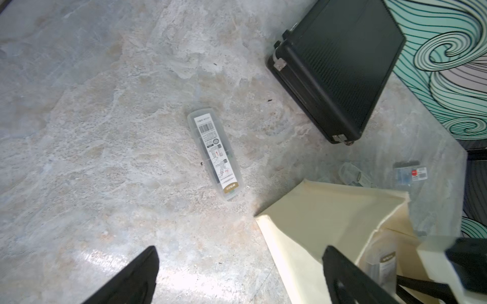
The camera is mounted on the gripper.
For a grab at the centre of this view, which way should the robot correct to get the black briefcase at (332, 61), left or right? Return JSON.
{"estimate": "right"}

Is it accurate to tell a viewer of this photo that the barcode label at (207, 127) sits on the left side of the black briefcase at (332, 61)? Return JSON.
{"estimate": "yes"}

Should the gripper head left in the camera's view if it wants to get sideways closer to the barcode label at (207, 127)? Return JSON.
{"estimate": "yes"}

